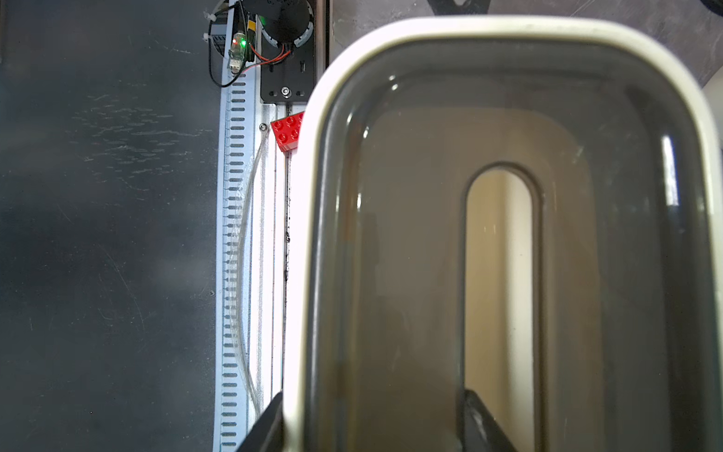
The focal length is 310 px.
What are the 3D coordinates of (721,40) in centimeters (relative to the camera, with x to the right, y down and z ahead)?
(49.5, -23.7, 40.6)

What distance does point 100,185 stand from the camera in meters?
0.419

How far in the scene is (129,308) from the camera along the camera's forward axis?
40.4 cm

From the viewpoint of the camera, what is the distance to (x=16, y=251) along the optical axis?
0.416 metres

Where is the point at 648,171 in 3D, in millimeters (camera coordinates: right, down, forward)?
(85, -15, 88)

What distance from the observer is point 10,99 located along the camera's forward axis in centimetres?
43.4

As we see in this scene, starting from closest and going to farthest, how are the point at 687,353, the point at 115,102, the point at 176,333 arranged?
1. the point at 687,353
2. the point at 176,333
3. the point at 115,102

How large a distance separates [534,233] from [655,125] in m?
0.045

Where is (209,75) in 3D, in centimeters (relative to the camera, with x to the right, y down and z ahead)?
(-20.0, -18.7, 42.8)

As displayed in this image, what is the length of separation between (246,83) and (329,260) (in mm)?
408

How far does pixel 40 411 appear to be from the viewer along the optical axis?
399mm

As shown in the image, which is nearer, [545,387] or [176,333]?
[545,387]

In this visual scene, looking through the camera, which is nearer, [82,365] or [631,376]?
[631,376]

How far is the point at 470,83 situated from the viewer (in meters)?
0.093

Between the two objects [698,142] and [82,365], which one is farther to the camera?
[82,365]

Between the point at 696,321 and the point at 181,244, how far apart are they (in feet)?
1.507

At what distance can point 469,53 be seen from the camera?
0.089 meters

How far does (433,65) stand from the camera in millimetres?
92

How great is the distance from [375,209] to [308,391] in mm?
50

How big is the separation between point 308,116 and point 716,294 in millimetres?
122

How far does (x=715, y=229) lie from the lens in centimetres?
8.2

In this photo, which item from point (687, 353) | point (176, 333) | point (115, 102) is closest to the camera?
point (687, 353)

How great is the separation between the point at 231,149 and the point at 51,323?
30.1 cm
